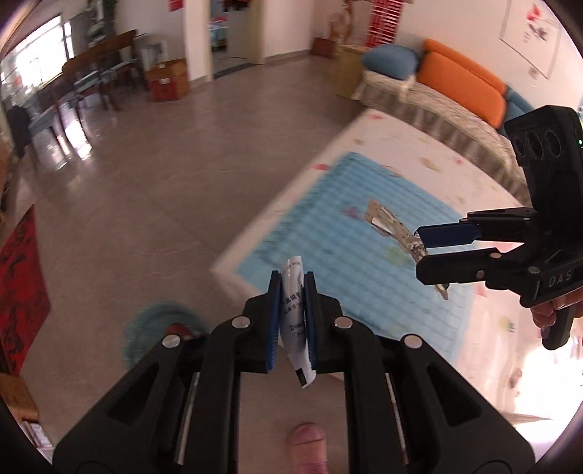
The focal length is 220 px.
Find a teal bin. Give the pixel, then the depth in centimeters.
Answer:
(160, 328), 43.6 centimeters

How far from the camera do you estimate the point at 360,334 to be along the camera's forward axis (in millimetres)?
70

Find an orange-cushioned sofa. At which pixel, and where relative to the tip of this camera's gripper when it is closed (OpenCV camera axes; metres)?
(459, 80), offset (1.215, -1.117, 0.893)

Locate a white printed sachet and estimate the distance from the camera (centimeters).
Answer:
(296, 321), 9.9 centimeters

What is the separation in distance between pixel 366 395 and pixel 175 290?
2.450 feet

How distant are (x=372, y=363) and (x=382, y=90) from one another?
4.303 ft

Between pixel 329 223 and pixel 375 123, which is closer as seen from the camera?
pixel 329 223

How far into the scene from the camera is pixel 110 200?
2.771 ft

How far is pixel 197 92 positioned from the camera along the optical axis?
1.598 m

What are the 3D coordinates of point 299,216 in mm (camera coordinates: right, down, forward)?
(10, -19, 337)

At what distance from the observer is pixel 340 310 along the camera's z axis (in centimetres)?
8.9

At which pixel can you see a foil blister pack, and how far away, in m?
(392,226), 0.167 m

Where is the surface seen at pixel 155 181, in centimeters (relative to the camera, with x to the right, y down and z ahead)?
(-66.9, -23.0, 93.2)

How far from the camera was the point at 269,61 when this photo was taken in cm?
232.6

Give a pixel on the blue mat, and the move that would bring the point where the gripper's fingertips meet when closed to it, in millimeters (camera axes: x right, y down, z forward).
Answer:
(346, 263), offset (73, 12, 170)

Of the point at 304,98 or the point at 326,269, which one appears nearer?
the point at 326,269

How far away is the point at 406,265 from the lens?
11.99 inches

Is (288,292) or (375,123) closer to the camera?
(288,292)

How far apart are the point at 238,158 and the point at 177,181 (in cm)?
31.6

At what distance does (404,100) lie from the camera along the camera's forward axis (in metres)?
0.951

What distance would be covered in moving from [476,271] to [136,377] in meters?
0.158

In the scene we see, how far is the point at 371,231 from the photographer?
33.5cm
